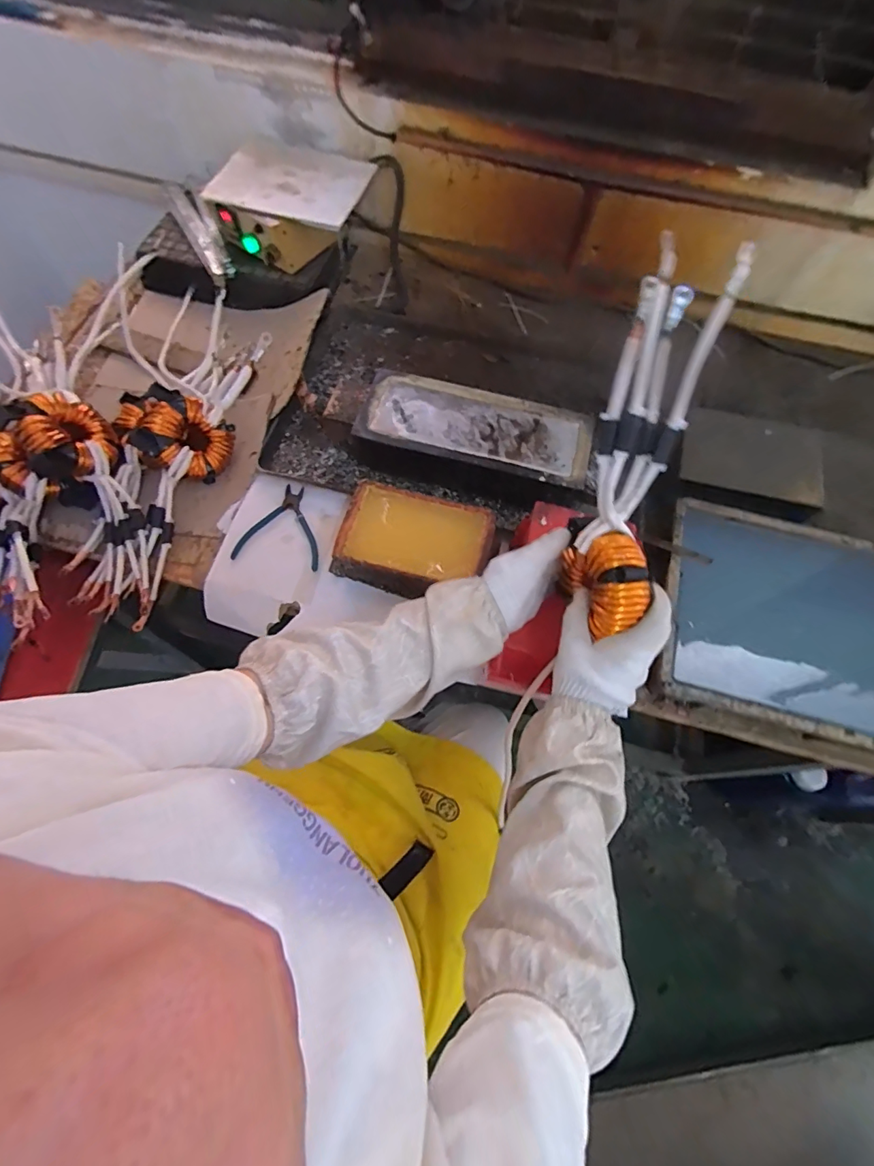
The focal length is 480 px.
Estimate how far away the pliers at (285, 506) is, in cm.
71.8
